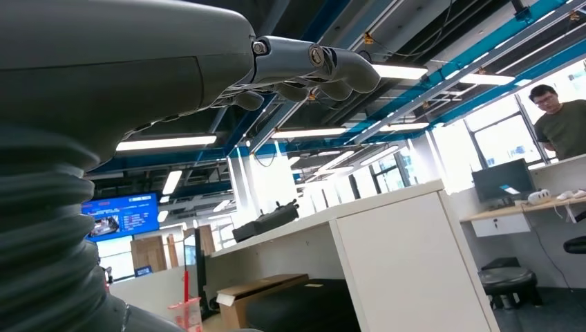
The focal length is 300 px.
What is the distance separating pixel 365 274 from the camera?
1.136 ft

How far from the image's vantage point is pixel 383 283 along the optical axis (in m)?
0.351

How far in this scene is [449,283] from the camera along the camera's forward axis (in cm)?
38.9

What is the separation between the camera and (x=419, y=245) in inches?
15.36

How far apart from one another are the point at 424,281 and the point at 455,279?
5.3 cm

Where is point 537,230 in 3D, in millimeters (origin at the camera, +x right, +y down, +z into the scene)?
(1830, 471, 2214)

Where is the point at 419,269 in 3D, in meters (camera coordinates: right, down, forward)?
(0.161, 0.130, 0.379)

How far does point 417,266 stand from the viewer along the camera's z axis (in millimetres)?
379

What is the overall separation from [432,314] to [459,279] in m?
0.070

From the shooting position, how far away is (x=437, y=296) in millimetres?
375

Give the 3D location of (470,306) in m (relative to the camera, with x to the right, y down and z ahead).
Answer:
(0.234, 0.184, 0.390)

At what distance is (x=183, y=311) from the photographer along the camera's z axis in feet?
2.698

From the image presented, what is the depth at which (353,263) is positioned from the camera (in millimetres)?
344

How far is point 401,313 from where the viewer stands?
0.348 metres
